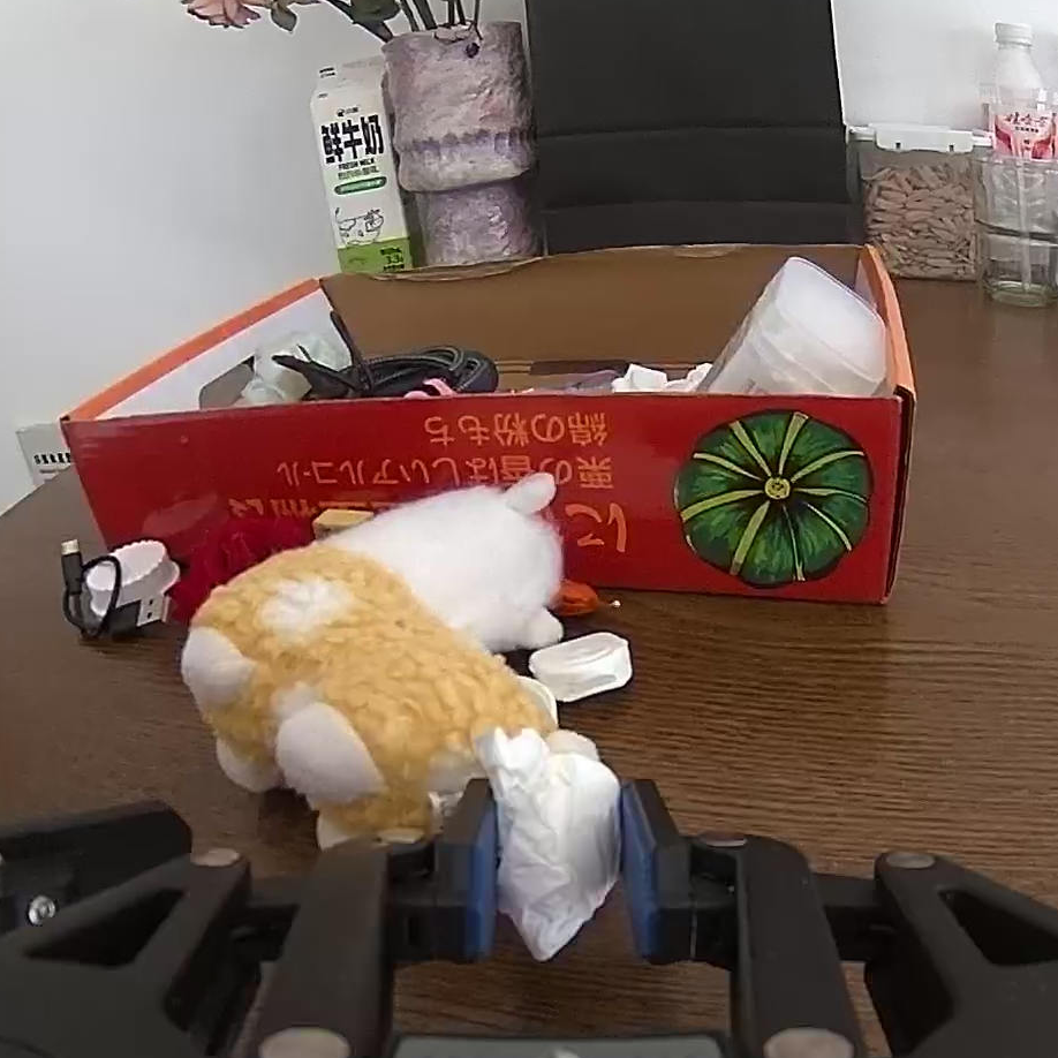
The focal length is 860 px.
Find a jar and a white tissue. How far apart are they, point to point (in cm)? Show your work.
Jar: pixel (914, 173), depth ≈ 57.1 cm
White tissue: pixel (556, 802), depth ≈ 13.6 cm
Gap across the image ≈ 45.7 cm
Depth gap = 57.1 - 13.6 = 43.5 cm
Straight-line distance = √(gap across the image² + depth gap²) = √(45.7² + 43.5²) = 63.1 cm
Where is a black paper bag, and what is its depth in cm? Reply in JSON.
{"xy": [677, 27], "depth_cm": 56.5}
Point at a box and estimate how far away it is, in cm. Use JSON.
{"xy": [165, 469], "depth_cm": 31.0}
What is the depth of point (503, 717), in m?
0.17
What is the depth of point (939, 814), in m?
0.19
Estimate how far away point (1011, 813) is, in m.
0.18
